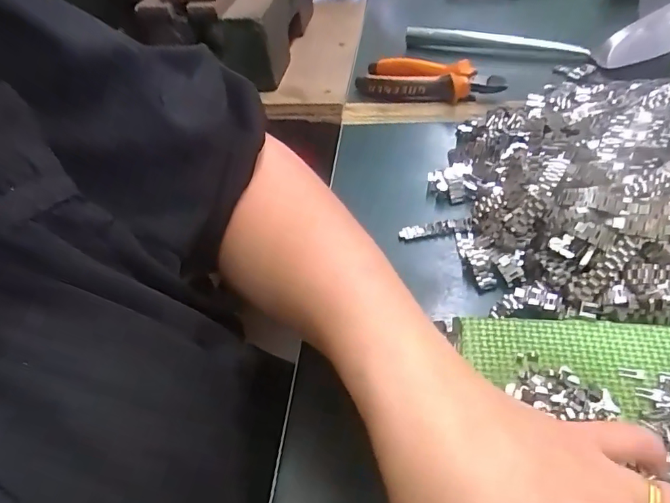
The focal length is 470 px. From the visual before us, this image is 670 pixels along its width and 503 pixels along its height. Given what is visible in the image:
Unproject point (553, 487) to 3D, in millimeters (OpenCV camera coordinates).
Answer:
(72, 77, 142)

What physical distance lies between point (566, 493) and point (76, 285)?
179 mm

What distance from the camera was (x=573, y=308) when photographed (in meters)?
0.291

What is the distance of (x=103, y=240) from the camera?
0.194 m

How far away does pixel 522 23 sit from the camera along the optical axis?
0.739 meters

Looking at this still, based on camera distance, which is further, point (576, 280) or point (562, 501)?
point (576, 280)

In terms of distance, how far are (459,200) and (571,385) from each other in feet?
0.591

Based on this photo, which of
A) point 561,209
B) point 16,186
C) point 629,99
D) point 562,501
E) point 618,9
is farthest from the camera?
point 618,9

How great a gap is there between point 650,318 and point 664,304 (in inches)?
0.50

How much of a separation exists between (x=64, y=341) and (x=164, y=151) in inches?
3.99

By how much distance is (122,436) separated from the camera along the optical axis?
15.3cm

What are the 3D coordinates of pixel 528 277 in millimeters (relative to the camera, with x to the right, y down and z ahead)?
(131, 18, 307)

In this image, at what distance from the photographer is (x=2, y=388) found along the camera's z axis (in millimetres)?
145

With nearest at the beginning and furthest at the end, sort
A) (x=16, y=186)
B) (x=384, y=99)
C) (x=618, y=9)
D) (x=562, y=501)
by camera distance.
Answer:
(x=562, y=501) → (x=16, y=186) → (x=384, y=99) → (x=618, y=9)

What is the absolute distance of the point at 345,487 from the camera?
0.230 meters

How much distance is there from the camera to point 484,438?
15.3cm

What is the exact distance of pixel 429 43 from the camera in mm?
591

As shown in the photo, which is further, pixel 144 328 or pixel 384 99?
pixel 384 99

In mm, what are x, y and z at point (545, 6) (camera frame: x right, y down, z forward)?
(311, -356, 704)

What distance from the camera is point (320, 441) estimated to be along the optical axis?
0.240 meters

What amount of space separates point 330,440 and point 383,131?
1.076 ft

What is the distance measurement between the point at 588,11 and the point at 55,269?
2.609ft
